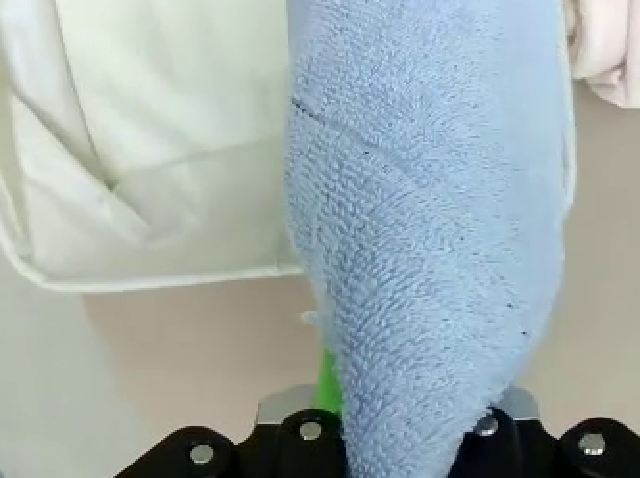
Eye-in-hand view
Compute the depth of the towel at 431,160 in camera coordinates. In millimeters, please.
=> 119 mm
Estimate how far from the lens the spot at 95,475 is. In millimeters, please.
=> 1808 mm
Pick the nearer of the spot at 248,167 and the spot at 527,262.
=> The spot at 527,262
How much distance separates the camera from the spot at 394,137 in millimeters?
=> 121 mm
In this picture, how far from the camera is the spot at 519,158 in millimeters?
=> 124 mm
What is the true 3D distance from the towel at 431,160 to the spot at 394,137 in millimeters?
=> 8 mm
